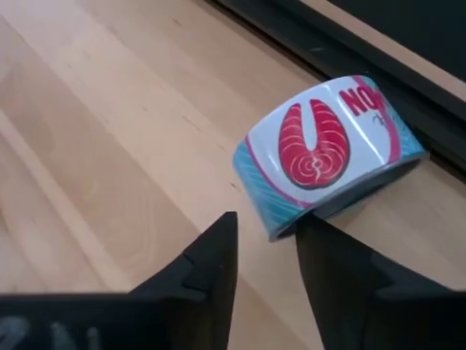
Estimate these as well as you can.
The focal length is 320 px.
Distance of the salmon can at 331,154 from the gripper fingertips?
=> The distance separating the salmon can at 331,154 from the fingertips is 3.6 cm.
